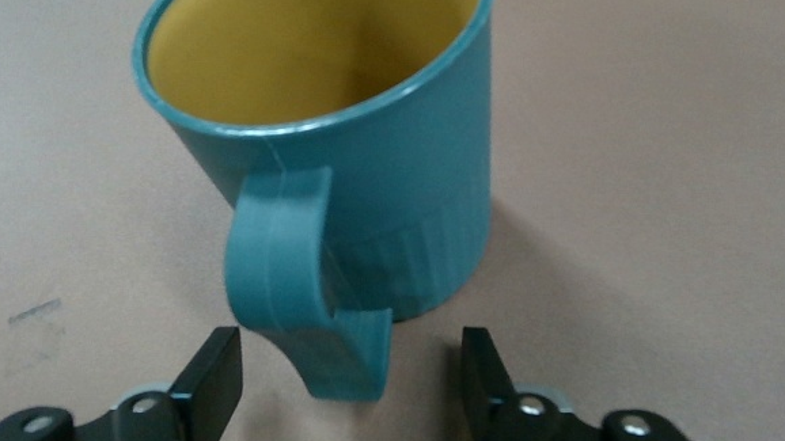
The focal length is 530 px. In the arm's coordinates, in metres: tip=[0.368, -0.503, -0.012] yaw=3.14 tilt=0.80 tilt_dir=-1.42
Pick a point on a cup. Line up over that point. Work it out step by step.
Cup: pixel (352, 110)
Spot straight below the gripper: (350, 370)
Gap right in the image ≈ 0.023 m
Gap up in the image ≈ 0.009 m
Image right, in the arm's axes = (cos(yaw), sin(yaw)) = (cos(3.14), sin(3.14)) = (-1.000, 0.002)
Image up, in the arm's axes = (-sin(yaw), cos(yaw)) = (-0.002, -1.000)
Move = gap right × image right + gap up × image up = 0.023 × (-1.000, 0.002) + 0.009 × (-0.002, -1.000) = (-0.023, -0.009) m
Target = tip + move = (0.368, -0.503) + (-0.023, -0.009) = (0.345, -0.512) m
Distance to move = √((-0.023)² + (-0.009)²) = 0.025 m
Lined up before moving (within 0.02 m)? 0.025 ≥ 0.02, so no
